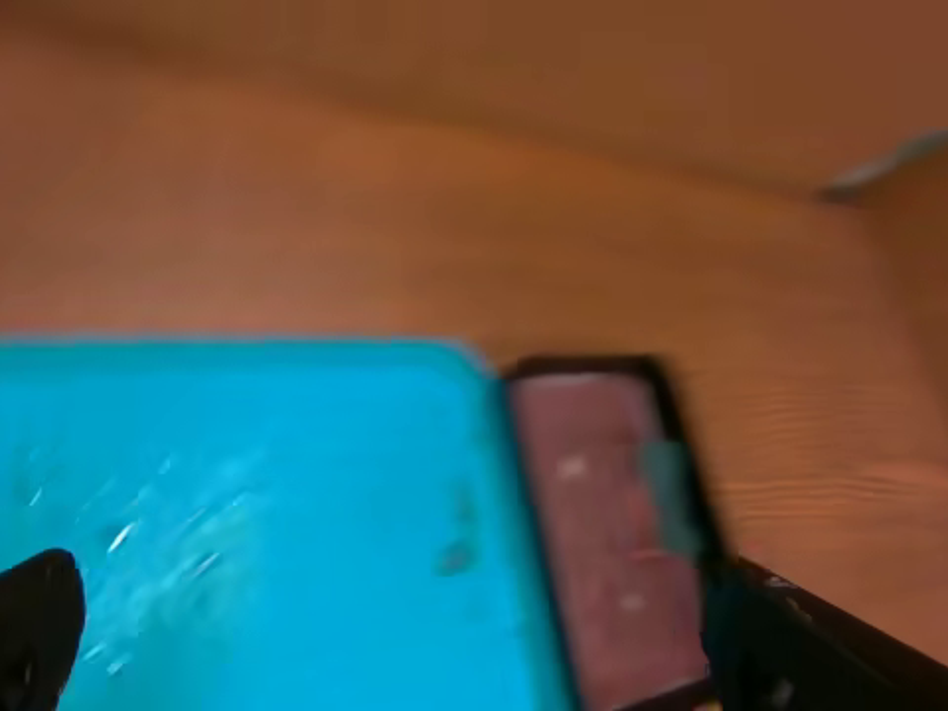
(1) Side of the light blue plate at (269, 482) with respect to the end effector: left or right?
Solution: left
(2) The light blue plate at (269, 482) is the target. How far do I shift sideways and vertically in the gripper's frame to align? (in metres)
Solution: left: 0.079 metres and down: 0.177 metres
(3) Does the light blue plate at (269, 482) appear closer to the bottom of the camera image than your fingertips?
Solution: no
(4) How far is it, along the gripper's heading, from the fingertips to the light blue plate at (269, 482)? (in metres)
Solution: about 0.258 metres
